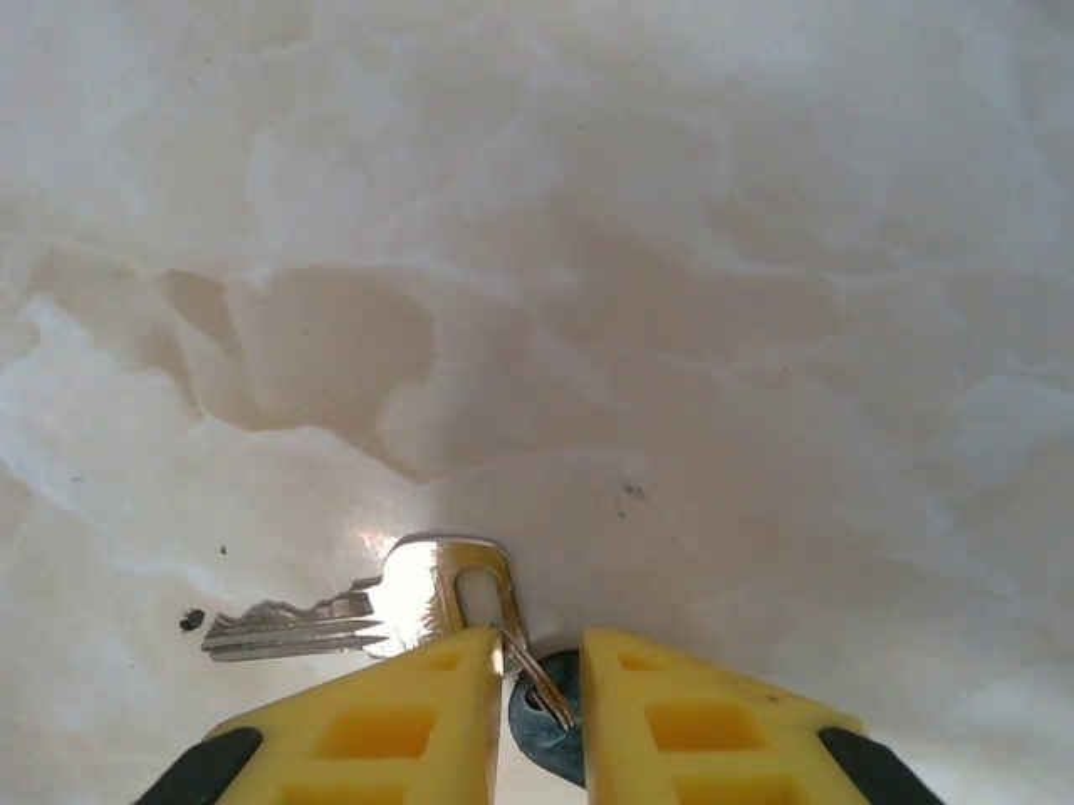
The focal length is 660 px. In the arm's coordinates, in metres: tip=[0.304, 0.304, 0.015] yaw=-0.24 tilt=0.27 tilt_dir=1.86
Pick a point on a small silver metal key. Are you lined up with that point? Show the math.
Small silver metal key: pixel (344, 619)
Where the gripper would land: (547, 633)
Offset right in the picture: about -0.032 m
Offset up in the picture: about 0.000 m
Picture right, in the arm's axes = (cos(yaw), sin(yaw)) = (cos(-0.24), sin(-0.24)) = (0.971, -0.238)
Picture up, in the arm's axes = (-sin(yaw), cos(yaw)) = (0.238, 0.971)
Move = offset right * picture right + offset up * picture up = -0.032 * (0.971, -0.238) + 0.000 * (0.238, 0.971) = (-0.031, 0.008) m
Goal = tip + move = (0.304, 0.304) + (-0.031, 0.008) = (0.273, 0.312) m
Length of the move = sqrt((-0.031)^2 + 0.008^2) = 0.032 m
Lined up (within 0.02 m)? 0.032 >= 0.02, so no
